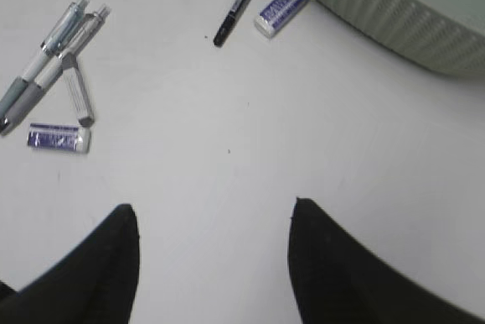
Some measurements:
Query: left or right: gripper position relative to the eraser at pixel (290, 1) in the image?
Result: Left
Query: Based on the image, should the gripper go left or right to retreat from the black pen at pixel (234, 16)?
Result: Left
Query: Which vertical direction in image space decreases the gripper's distance from the black pen at pixel (234, 16)?
Result: Up
